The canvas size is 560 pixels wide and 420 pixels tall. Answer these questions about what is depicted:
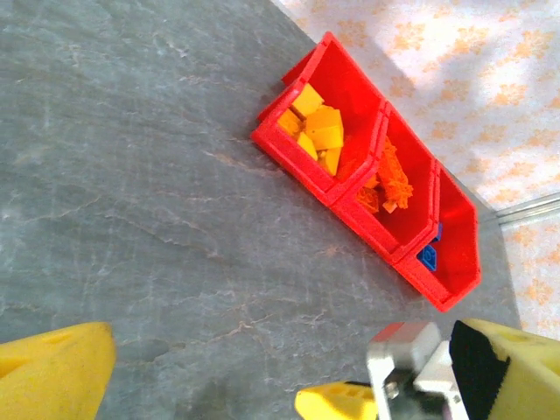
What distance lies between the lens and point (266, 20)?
487 mm

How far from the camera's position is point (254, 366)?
298 millimetres

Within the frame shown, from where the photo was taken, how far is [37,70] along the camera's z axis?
10.37 inches

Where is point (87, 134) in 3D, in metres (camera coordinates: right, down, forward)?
(-0.150, -0.061, 0.272)

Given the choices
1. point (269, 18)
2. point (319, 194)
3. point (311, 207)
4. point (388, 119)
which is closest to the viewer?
point (319, 194)

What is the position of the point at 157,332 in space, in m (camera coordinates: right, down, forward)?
(-0.089, 0.091, 0.257)

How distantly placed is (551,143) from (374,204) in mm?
491

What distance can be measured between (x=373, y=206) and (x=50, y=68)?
14.94 inches

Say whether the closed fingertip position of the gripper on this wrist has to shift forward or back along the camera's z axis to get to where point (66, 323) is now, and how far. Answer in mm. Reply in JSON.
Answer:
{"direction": "forward", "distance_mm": 129}

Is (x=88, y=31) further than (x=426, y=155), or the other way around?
(x=426, y=155)

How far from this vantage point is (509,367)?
6.9cm

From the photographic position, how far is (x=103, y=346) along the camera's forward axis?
92mm

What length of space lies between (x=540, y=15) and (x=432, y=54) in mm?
145

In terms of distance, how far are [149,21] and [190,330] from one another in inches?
12.05

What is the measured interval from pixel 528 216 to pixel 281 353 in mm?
808

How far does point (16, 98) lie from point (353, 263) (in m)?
0.371

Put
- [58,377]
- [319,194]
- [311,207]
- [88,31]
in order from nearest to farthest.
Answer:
[58,377], [88,31], [319,194], [311,207]

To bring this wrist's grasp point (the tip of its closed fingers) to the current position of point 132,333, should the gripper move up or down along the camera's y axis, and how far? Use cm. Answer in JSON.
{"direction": "down", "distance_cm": 5.4}

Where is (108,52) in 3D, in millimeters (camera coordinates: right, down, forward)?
(-151, -143, 308)

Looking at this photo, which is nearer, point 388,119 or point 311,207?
point 311,207

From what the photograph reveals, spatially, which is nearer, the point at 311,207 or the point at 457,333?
the point at 457,333

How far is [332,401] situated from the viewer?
0.748 ft

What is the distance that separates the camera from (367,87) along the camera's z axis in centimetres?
45.0

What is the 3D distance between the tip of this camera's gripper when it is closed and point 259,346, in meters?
0.232

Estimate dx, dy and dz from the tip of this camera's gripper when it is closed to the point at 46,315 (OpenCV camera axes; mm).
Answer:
(-148, 32, 124)

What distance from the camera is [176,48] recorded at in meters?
0.362

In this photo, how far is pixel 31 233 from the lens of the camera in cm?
22.7
